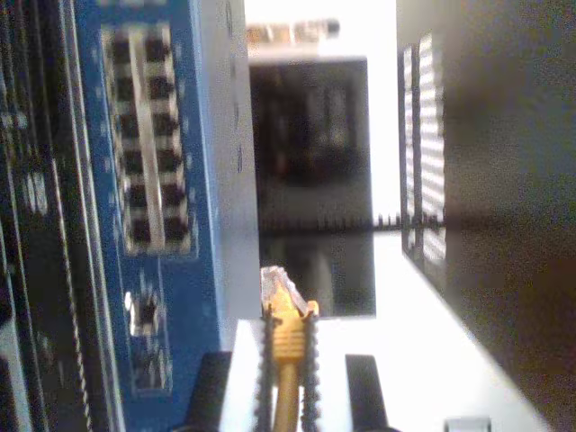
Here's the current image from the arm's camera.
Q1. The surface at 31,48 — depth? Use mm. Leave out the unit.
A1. 197

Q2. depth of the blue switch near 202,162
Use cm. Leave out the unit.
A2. 21.3

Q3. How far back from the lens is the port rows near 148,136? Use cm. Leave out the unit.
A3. 21.1

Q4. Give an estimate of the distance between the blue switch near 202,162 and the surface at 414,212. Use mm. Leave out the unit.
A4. 345

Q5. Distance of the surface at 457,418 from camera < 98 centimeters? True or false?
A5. false

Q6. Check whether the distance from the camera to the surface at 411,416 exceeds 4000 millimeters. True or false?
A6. false

